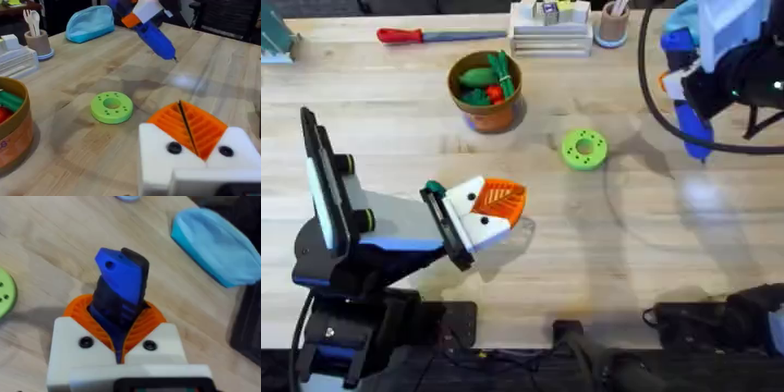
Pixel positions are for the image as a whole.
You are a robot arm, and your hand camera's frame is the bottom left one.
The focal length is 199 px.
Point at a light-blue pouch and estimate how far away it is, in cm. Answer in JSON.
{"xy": [217, 245], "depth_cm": 40.5}
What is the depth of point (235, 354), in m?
0.478
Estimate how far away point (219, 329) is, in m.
0.463
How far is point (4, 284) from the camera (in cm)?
27.5
